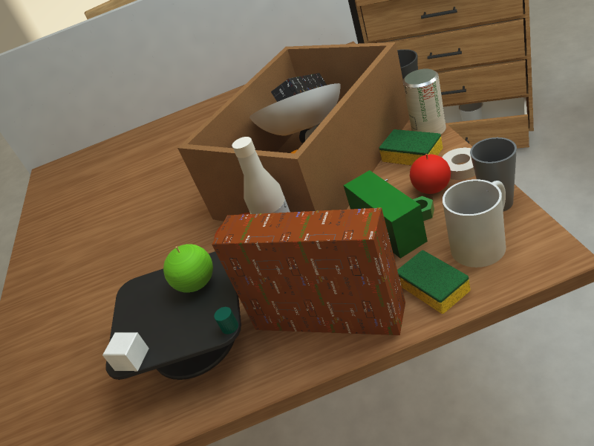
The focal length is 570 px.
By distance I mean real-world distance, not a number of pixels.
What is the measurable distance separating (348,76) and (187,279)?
601 millimetres

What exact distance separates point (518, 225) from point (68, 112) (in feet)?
3.802

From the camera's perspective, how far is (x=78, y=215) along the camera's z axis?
1.284 metres

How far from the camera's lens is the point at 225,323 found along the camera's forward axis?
2.452 ft

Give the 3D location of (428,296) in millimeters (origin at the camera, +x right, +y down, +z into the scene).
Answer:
(182, 101, 788)

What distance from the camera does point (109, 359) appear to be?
0.750 m

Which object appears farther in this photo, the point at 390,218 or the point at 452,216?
the point at 390,218

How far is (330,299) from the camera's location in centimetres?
76.8

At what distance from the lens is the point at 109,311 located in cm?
99.7

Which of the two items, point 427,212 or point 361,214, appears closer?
point 361,214

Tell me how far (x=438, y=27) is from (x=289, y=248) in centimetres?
151.7

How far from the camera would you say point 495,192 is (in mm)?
810

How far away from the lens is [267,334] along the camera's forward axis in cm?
85.2

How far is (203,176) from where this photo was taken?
1.038 m

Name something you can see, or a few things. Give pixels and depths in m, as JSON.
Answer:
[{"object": "block", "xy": [393, 208], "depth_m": 0.867}, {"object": "box", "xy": [314, 270], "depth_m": 0.737}, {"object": "sponge", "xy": [409, 146], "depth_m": 1.056}]

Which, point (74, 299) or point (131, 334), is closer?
point (131, 334)

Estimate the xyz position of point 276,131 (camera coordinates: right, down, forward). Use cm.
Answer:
(-3.9, -17.5, 109.7)

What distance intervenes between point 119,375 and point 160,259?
0.339 m
